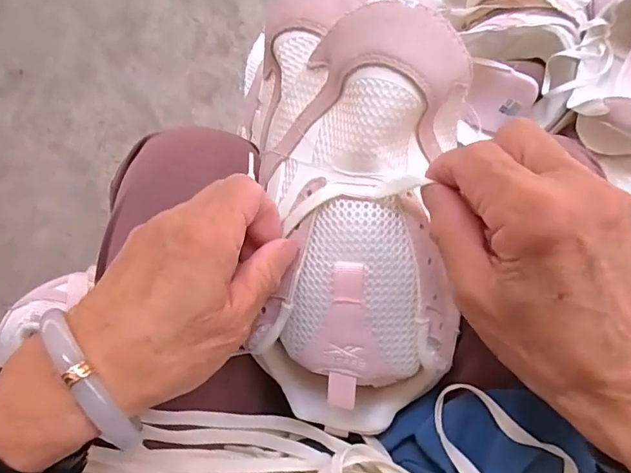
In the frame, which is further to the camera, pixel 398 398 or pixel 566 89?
pixel 566 89

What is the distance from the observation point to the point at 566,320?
0.559 feet

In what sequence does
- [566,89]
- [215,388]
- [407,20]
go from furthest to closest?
1. [566,89]
2. [215,388]
3. [407,20]

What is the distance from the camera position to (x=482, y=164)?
0.611 feet

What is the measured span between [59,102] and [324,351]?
0.76m

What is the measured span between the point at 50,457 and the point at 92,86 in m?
0.80

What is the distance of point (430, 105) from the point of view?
0.24 m

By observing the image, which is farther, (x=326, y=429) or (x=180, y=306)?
(x=326, y=429)

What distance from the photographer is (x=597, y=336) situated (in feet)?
0.56

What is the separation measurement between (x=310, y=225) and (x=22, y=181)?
71.9cm

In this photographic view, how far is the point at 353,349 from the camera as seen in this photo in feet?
0.85

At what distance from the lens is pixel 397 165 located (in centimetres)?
25.3

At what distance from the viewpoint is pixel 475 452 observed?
0.27 metres

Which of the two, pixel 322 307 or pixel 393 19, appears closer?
pixel 393 19

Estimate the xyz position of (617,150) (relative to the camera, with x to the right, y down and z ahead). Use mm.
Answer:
(382, -109, 612)

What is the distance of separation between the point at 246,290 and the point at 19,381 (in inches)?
3.68

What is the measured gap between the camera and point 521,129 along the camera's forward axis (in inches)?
7.63

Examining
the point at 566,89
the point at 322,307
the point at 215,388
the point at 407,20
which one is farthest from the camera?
the point at 566,89

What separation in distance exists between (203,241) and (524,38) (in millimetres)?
580

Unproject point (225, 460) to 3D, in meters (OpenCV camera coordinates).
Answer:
(-0.053, 0.131, 0.285)

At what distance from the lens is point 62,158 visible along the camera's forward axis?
78.2 centimetres

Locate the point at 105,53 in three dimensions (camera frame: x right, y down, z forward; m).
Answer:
(-0.376, -0.329, 0.867)

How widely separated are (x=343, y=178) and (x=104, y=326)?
13.1 centimetres
